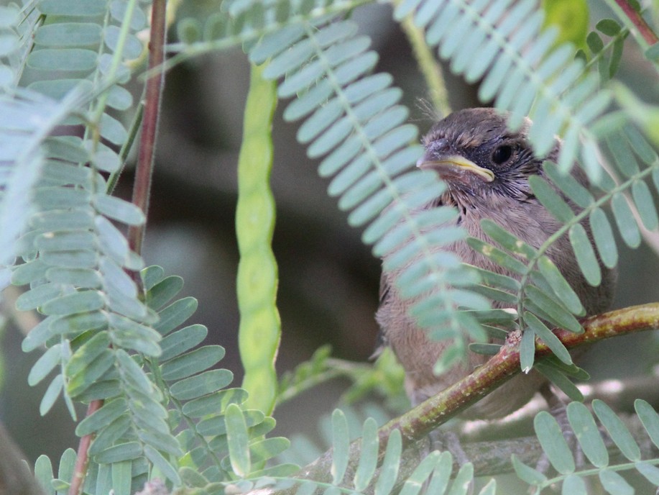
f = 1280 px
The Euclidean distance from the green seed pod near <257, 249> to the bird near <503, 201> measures ten centimetres.
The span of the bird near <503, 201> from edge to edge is seven centimetres.
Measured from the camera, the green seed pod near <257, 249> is thirty-one centimetres away.
